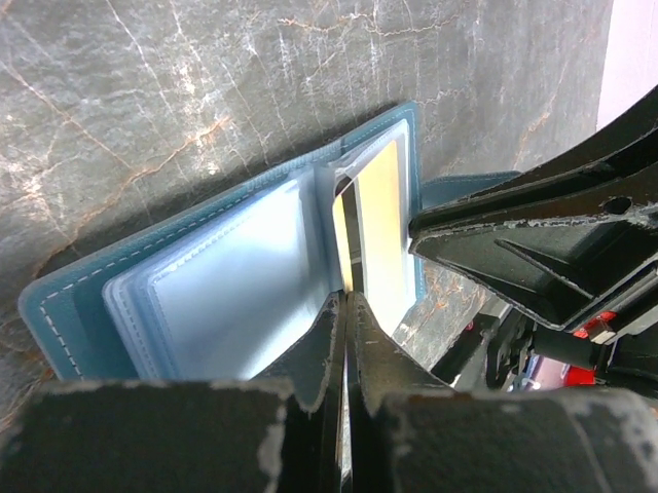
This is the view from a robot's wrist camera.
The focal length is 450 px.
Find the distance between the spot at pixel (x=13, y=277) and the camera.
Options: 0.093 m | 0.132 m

0.093 m

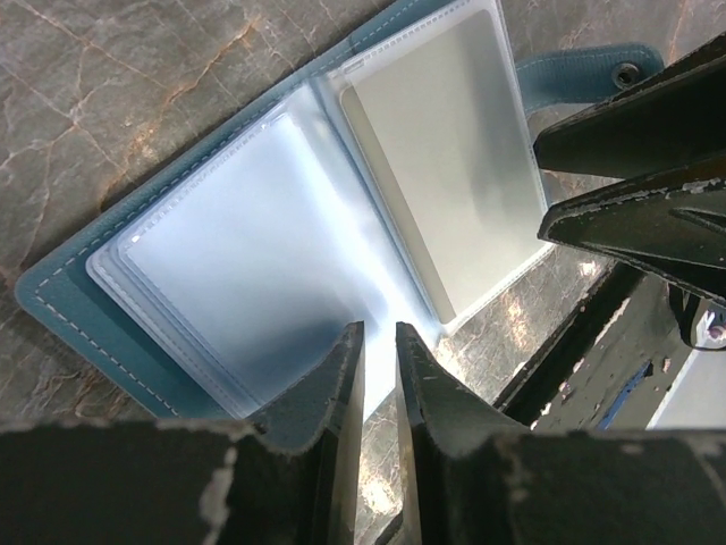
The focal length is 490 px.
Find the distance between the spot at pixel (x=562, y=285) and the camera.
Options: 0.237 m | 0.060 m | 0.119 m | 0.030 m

0.237 m

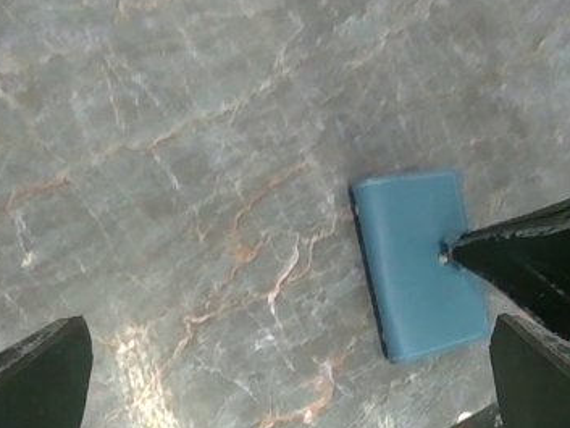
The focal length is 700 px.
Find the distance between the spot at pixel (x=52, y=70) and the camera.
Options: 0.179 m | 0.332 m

0.332 m

